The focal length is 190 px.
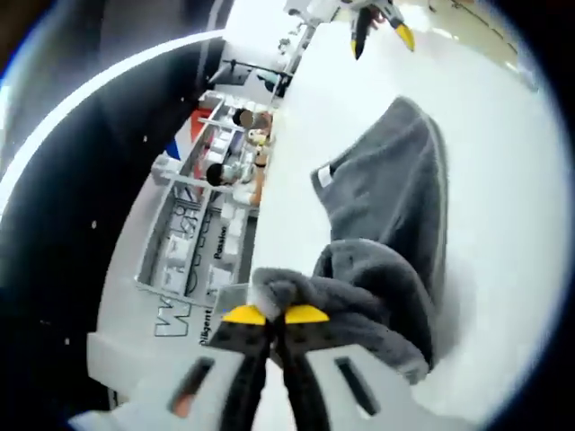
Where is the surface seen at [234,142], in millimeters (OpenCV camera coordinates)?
(-995, -1547, 3681)

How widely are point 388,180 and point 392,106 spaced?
0.15 m

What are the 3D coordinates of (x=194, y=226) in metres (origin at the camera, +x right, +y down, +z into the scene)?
(-1.356, 0.165, 2.706)

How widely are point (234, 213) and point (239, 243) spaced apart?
18.09 inches

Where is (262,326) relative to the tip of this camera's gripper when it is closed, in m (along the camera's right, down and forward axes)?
(-0.007, 0.003, -0.044)

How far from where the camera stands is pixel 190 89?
3.65 metres

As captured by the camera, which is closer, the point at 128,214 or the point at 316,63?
the point at 316,63

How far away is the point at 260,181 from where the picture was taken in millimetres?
1405

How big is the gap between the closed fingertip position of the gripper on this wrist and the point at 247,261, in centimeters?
259.5

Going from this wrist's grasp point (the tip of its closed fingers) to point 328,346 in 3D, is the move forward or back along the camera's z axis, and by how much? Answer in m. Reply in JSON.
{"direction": "back", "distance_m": 0.061}

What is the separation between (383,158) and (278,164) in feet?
2.67

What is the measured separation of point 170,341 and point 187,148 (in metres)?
3.58

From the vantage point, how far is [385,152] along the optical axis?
25.5 centimetres

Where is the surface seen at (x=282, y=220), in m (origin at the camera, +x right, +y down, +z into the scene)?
(0.001, 0.017, 0.725)

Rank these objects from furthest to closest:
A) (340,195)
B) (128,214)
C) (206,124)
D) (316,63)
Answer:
(206,124)
(128,214)
(316,63)
(340,195)

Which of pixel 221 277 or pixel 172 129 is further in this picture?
pixel 172 129

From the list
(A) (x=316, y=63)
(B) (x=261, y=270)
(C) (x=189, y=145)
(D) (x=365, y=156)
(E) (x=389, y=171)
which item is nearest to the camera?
(B) (x=261, y=270)

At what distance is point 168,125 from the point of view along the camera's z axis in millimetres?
3229

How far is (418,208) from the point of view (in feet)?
0.59

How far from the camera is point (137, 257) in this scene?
6.872 feet

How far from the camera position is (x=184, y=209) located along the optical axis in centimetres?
277.1

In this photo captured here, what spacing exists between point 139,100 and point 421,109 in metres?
3.62

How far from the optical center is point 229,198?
2.56m

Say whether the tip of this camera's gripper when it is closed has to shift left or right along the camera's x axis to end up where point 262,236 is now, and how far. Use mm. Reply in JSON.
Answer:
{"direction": "left", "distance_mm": 98}

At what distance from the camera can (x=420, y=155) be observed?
0.601 feet

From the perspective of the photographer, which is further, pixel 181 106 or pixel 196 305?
pixel 181 106

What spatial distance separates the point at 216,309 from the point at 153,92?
3.66 m
